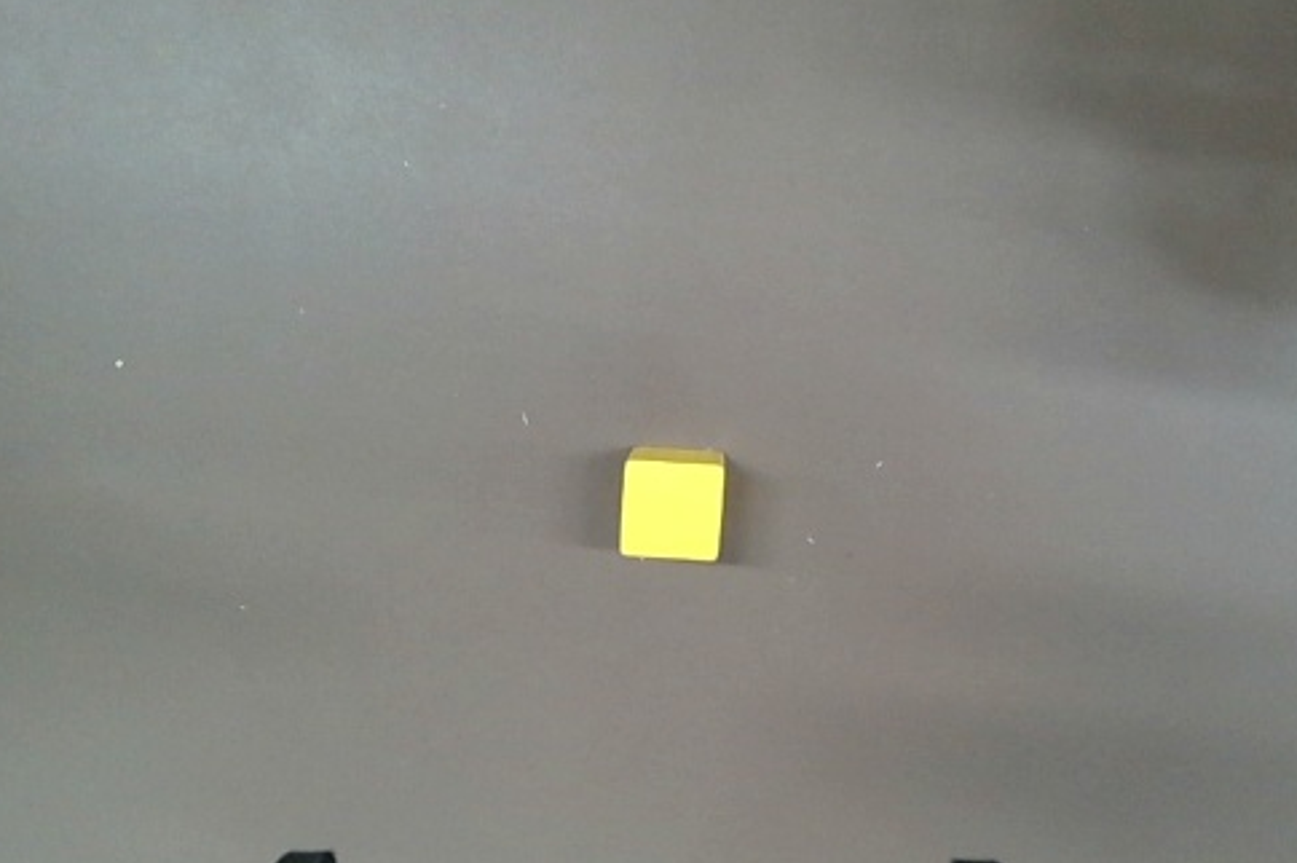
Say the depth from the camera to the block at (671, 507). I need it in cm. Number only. 51.3
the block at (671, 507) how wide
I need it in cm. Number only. 5.2
